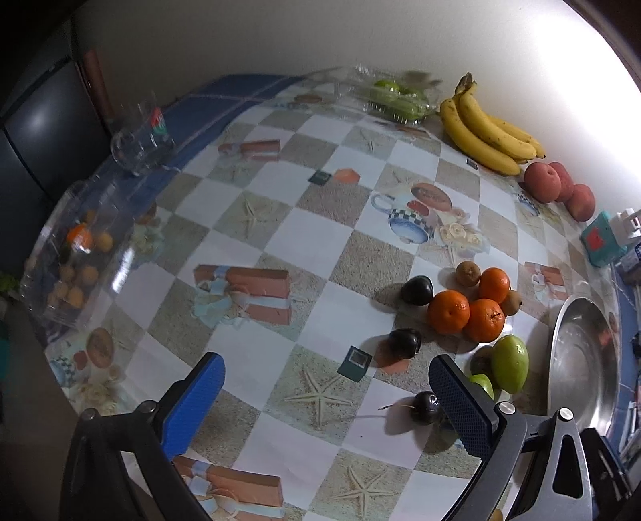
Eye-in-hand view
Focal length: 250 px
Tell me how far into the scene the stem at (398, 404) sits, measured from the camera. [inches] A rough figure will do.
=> Approx. 7 in.
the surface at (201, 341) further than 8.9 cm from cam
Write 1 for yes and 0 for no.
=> 1
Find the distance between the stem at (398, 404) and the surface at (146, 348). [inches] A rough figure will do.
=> Approx. 9 in.
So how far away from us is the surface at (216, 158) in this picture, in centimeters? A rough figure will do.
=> Approx. 28 cm.
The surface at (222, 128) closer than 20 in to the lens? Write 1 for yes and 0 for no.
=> 1
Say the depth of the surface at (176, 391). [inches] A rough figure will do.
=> Approx. 3 in.
